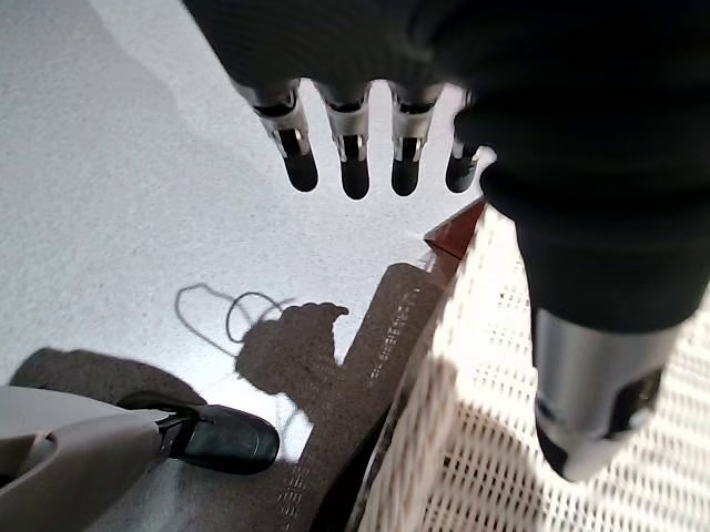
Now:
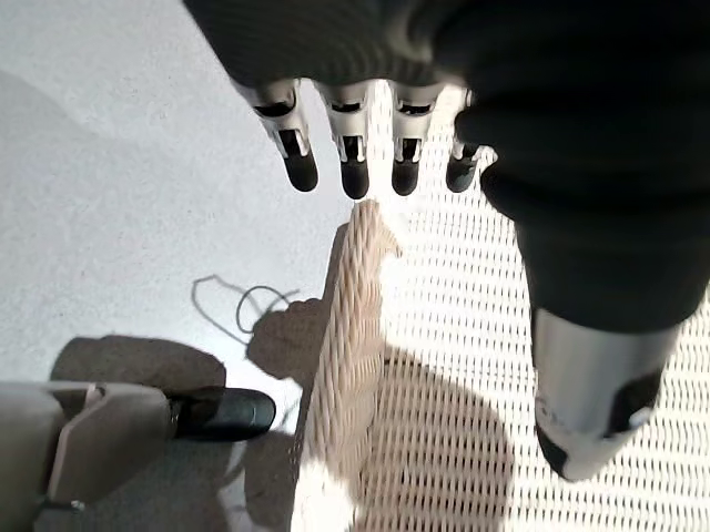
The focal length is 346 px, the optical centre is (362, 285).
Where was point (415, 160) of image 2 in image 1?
on the gripper
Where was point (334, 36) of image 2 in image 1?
on the gripper
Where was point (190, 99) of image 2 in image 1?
hidden
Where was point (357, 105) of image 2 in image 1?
on the gripper
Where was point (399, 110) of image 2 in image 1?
on the gripper
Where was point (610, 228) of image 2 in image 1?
on the gripper
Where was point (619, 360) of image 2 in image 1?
on the gripper
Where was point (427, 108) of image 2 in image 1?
on the gripper
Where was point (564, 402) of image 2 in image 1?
on the gripper
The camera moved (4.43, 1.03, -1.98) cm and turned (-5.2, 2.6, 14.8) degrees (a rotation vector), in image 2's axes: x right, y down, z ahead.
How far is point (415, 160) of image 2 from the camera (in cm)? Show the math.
Match in image 1: it moves with the camera, so can't triangulate
Estimated depth ~ 16.6 cm
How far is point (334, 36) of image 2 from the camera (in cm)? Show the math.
Match in image 1: it moves with the camera, so can't triangulate
Estimated depth ~ 6.2 cm
